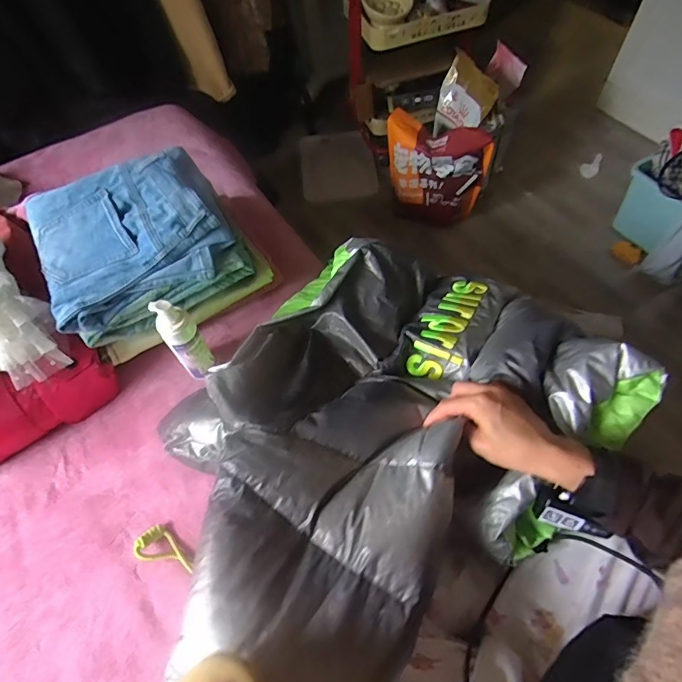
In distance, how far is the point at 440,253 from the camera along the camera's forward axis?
137.3 centimetres

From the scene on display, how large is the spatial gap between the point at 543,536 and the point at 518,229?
3.871ft

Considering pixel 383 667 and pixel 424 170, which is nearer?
pixel 383 667

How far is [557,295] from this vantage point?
1374mm

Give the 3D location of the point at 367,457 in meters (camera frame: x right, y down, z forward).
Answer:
(0.028, 0.126, 0.471)

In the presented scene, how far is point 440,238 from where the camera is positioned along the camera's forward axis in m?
1.378

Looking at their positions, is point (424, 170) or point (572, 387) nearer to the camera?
point (572, 387)

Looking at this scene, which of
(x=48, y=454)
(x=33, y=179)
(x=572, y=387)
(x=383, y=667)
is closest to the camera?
(x=383, y=667)

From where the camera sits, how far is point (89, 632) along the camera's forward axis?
1.786 feet

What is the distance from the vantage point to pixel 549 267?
139.1 cm

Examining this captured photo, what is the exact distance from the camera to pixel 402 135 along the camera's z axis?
127.9cm

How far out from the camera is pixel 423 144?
1268mm

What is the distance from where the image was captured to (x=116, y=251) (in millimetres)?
632

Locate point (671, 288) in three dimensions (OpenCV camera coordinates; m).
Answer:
(0.966, -0.152, 1.271)

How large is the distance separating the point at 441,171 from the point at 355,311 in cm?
86.4

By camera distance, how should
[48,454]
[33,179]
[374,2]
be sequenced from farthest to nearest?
1. [374,2]
2. [33,179]
3. [48,454]

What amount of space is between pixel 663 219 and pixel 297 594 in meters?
1.388

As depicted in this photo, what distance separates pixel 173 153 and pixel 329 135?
1161mm

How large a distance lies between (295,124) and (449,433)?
5.412ft

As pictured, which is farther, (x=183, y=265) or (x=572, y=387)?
(x=183, y=265)

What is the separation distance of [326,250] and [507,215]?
24.84 inches

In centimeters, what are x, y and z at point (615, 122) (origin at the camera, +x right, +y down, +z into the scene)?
(110.4, -87.9, 175.0)

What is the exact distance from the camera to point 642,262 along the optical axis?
131.7 cm
